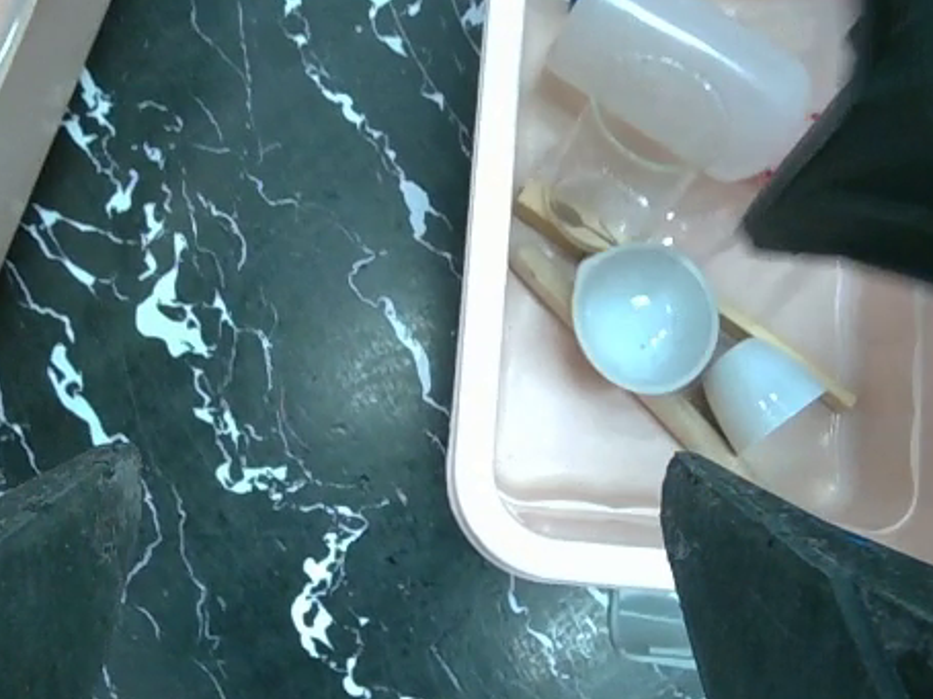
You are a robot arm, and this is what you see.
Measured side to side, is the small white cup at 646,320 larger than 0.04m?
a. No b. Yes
b
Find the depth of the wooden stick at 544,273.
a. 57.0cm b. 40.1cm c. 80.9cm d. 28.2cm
b
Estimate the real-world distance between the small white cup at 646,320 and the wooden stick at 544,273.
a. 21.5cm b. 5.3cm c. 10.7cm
b
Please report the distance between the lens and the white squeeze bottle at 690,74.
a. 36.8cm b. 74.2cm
a
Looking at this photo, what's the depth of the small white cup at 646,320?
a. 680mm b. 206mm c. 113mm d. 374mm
d
